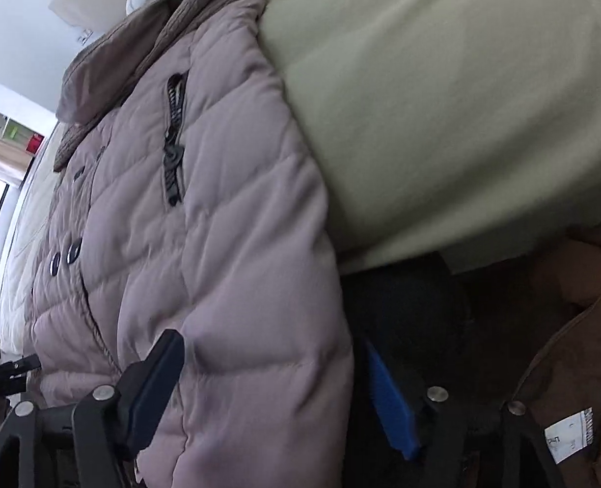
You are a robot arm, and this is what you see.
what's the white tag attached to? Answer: The brown material at lower right
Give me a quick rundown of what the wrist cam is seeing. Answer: A quilted pinkish-mauve garment with dark buttons and a zippered pocket is laid out on a pale, padded surface that looks like a bed. Dark gripper fingers come in from the bottom of the frame. There's brown material with a white tag at the lower right.
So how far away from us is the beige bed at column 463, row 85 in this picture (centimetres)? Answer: Roughly 9.2 centimeters
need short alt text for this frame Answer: Quilted jacket in front of a robot gripper
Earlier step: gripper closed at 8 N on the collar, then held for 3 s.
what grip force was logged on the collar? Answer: 8 N
